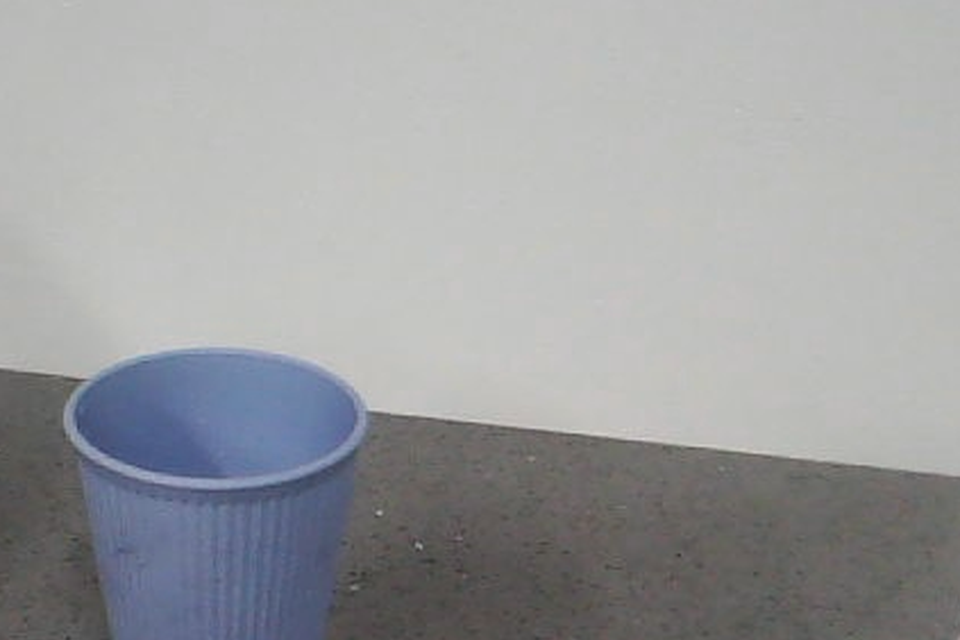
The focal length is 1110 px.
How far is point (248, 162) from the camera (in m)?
0.50
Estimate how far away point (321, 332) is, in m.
0.54
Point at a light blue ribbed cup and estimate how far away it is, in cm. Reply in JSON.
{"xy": [219, 452], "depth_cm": 34.8}
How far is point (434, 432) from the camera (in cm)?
52.6
